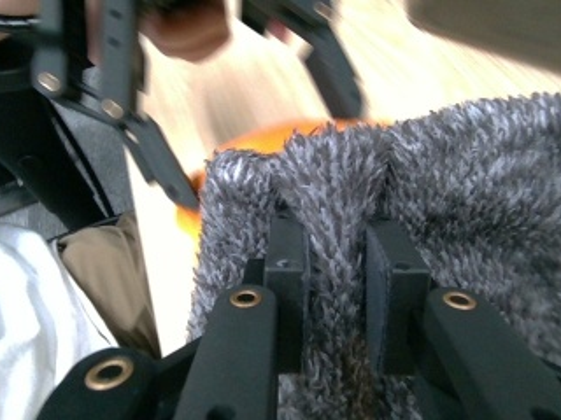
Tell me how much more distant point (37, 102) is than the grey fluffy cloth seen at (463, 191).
About 30.1 cm.

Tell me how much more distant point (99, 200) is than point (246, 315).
About 46.9 cm.

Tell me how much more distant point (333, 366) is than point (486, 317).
About 2.1 cm.

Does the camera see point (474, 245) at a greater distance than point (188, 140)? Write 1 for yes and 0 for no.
0

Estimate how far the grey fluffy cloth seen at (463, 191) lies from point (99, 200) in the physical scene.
About 53.4 cm.

